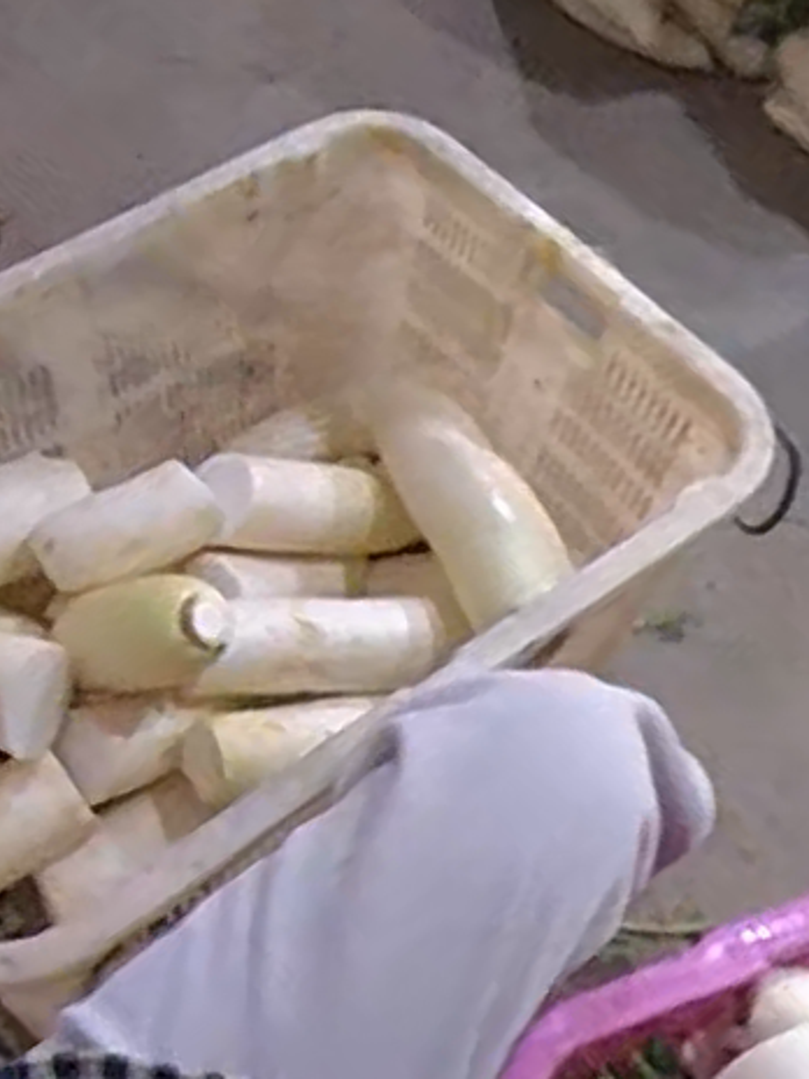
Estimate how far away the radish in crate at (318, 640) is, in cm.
104.0
